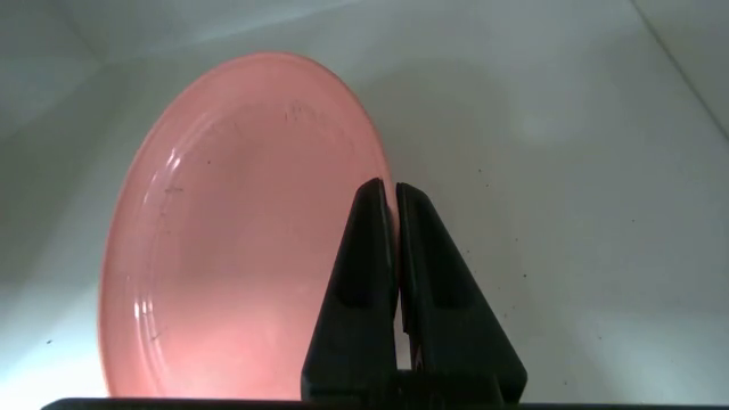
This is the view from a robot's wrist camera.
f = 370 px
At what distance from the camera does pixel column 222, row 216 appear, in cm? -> 18 cm from the camera.
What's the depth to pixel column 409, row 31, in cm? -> 36 cm.
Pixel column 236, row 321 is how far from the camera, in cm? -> The depth is 16 cm.
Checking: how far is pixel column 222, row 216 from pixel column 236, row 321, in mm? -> I'd say 50 mm.
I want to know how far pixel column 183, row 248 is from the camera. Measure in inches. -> That's 7 in.
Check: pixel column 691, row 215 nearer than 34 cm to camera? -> yes
